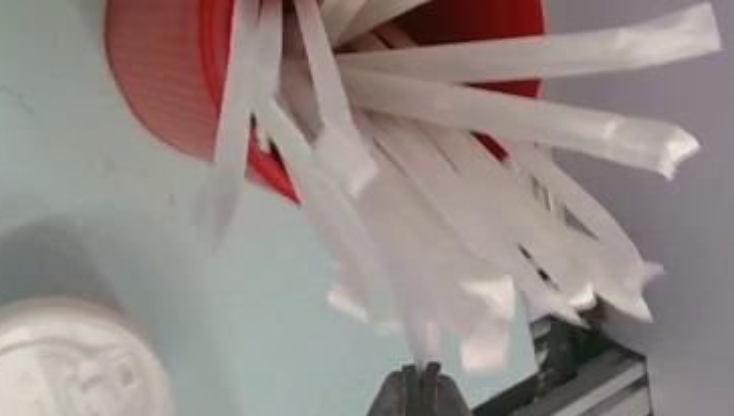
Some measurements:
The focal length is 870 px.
Range to the spot at pixel x=150, y=370, in cm? Reply in plain English.
=> 36.4 cm, roughly.
Depth-wise, the spot at pixel x=650, y=340 or the spot at pixel x=704, y=31: which comes first? Reply in plain English.
=> The spot at pixel x=704, y=31 sits closer.
Which sits closer to the camera, the spot at pixel x=444, y=118 or the spot at pixel x=238, y=136, in this frame? Reply in plain English.
=> The spot at pixel x=238, y=136, I think.
